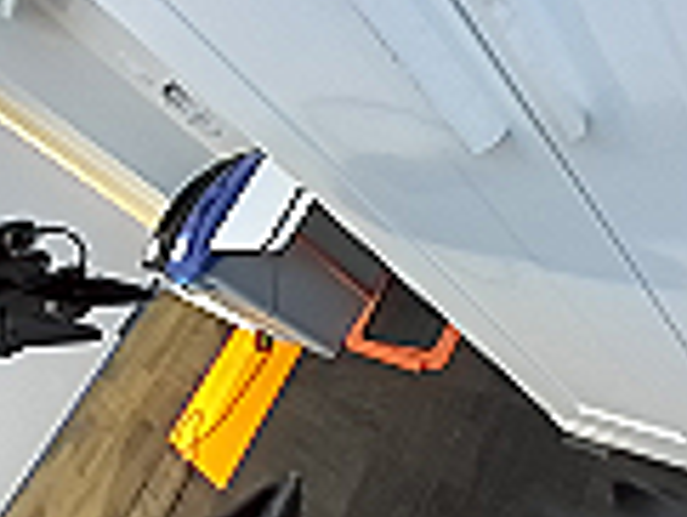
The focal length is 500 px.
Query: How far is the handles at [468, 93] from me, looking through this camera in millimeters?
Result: Approximately 371 millimetres
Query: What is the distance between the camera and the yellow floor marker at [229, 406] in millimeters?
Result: Approximately 2054 millimetres
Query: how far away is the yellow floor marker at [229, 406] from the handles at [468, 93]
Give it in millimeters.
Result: Approximately 1915 millimetres
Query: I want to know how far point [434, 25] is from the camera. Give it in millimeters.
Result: Approximately 346 millimetres
